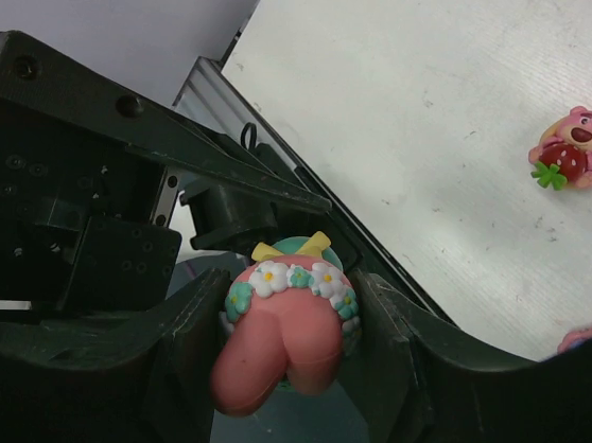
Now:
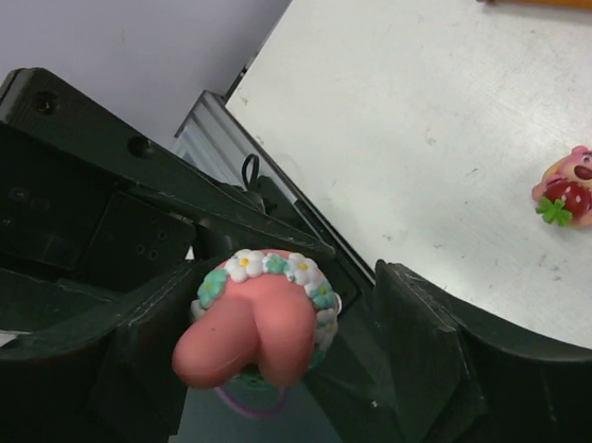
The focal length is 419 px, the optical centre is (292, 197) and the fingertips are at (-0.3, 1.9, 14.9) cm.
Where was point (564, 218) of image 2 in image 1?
[560, 182]
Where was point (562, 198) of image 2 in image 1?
[558, 163]
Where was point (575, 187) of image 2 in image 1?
[571, 150]
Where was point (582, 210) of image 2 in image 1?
[578, 173]
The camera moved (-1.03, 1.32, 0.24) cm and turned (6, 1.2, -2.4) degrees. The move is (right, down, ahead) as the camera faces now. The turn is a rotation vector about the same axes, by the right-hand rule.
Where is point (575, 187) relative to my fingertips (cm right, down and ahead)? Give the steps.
Same point in image 1: (571, 150)
Lens distortion: small
Without the rotation = (571, 150) rotated by (-6, -1.2, 2.4) degrees = (558, 206)
Shift in y = 206 - 187 = 19 px
Pixels from centre = 206 - 197 = 9 px
Depth = (focal length × move down - pixels from centre × move ahead) / shift = (419 × 1.32 - 9 × 0.24) / 19 = (553.08 - 2.16) / 19 = 550.92 / 19 = 29.0 cm
Right of the camera ≈ 19.8 cm
Down from the camera ≈ -0.8 cm
Offset = (right, down, depth) - fingertips = (19.8, -0.8, 29.0) - (-0.3, 1.9, 14.9) = (20.1, -2.7, 14.1) cm
Between the fingers? no
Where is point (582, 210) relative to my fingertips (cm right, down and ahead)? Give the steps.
Same point in image 1: (578, 173)
Lens distortion: small
Without the rotation = (578, 173) rotated by (-6, -1.2, 2.4) degrees = (565, 229)
Shift in y = 229 - 210 = 19 px
Pixels from centre = 229 - 197 = 32 px
Depth = (focal length × move down - pixels from centre × move ahead) / shift = (419 × 1.32 - 32 × 0.24) / 19 = (553.08 - 7.68) / 19 = 545.4 / 19 = 28.7 cm
Right of the camera ≈ 20.2 cm
Down from the camera ≈ 0.9 cm
Offset = (right, down, depth) - fingertips = (20.2, 0.9, 28.7) - (-0.3, 1.9, 14.9) = (20.5, -1.0, 13.8) cm
Between the fingers? no
